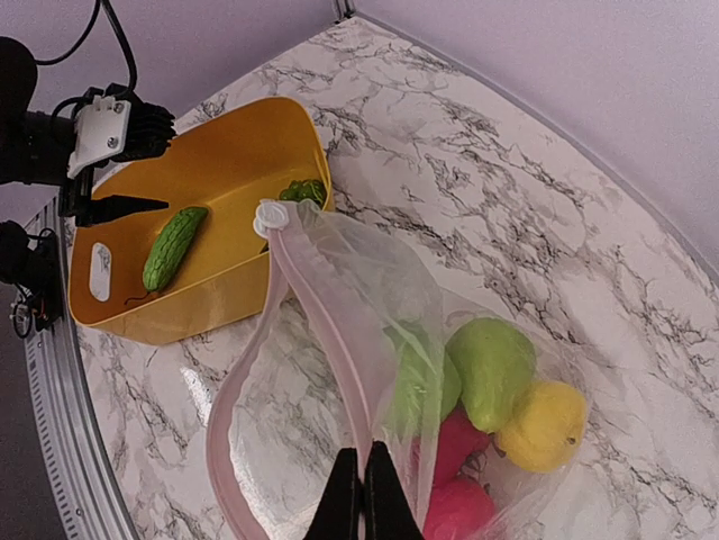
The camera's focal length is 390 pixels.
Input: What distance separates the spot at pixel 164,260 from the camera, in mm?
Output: 435 mm
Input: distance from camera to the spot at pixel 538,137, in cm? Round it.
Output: 44 cm
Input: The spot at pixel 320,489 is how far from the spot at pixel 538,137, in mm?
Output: 477 mm
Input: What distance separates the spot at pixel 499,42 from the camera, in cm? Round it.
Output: 45 cm
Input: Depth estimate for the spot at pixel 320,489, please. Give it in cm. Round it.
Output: 32 cm
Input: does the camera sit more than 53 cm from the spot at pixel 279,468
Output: nope
